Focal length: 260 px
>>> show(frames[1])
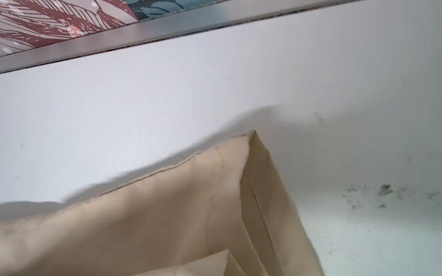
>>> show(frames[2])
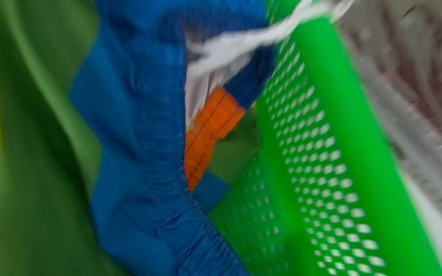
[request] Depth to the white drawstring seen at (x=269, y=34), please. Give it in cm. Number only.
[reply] 14.2
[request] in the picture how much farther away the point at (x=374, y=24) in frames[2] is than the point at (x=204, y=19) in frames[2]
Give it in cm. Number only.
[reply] 12.1
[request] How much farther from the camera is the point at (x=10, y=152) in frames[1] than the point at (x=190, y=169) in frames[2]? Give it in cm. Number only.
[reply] 10.2
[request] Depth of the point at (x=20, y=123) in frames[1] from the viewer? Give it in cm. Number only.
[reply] 27.2
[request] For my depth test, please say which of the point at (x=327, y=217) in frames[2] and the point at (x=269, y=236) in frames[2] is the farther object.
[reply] point at (x=269, y=236) in frames[2]
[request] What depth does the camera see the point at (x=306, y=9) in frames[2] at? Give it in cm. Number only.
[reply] 14.1
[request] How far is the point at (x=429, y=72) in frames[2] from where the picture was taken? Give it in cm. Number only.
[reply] 23.5
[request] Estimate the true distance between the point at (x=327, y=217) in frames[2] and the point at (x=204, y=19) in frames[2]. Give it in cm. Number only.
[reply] 12.7
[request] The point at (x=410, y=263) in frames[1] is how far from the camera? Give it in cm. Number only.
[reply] 13.4
